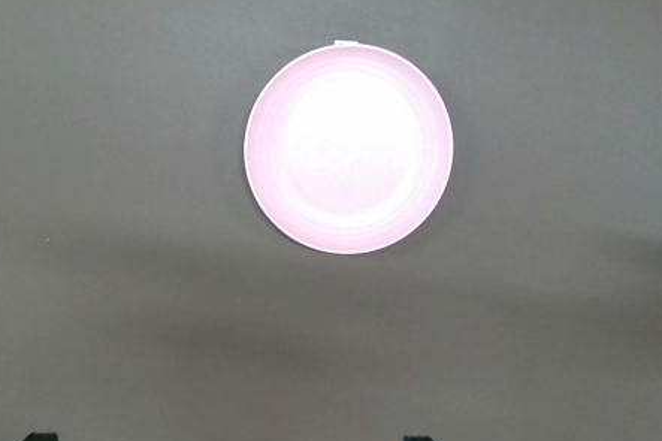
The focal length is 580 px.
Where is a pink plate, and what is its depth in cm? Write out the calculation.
Location: (348, 147)
Opposite edges: (273, 224), (423, 74)
Span in the image = √((423 − 273)² + (224 − 74)²) = 212 px
Real span ≈ 19.9 cm
Depth = focal length × real span / span in the image = 580 × 19.9 / 212 = 54.4 cm
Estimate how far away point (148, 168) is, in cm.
57.5
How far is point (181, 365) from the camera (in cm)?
60.6
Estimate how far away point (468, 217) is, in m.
0.579
